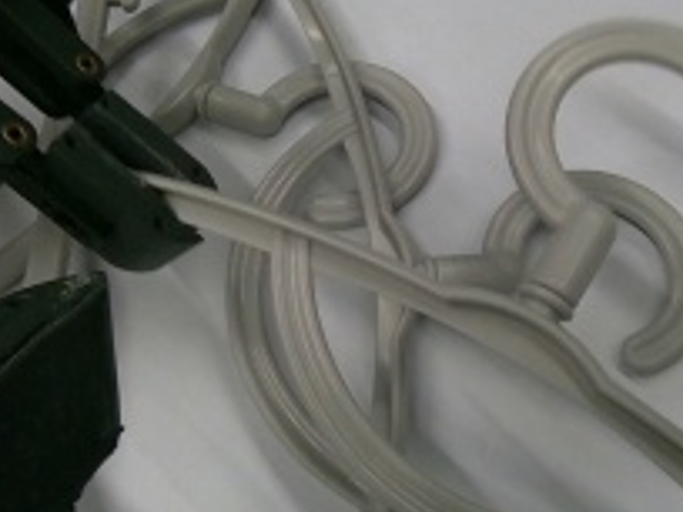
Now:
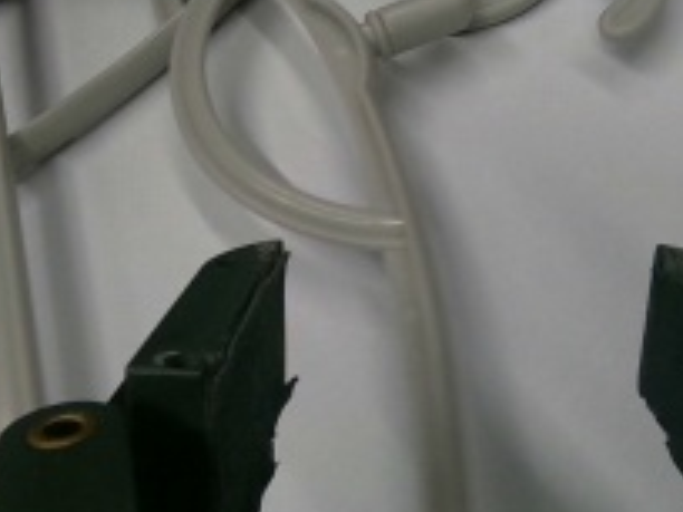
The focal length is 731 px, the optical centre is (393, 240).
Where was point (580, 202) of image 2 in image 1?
[435, 408]
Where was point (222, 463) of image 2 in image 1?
on the gripper
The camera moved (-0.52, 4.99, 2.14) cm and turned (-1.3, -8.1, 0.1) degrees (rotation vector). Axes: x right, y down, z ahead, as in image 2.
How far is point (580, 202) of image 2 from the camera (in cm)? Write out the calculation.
In image 1: (435, 408)
Lens distortion: small
Corrected for the turn = (435, 408) rotated by (1.3, 8.1, -0.1) degrees = (540, 393)
Disparity in y = 393 - 202 = 191 px
Pixels from centre = 393 - 240 = 153 px
Depth = (focal length * move down - pixels from centre * move ahead) / disparity = (731 * 4.99 - 153 * 2.14) / 191 = (3647.69 - 327.42) / 191 = 3320.27 / 191 = 17.4 cm
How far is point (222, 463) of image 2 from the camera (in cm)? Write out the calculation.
In image 1: it moves with the camera, so can't triangulate
Estimated depth: about 7.3 cm
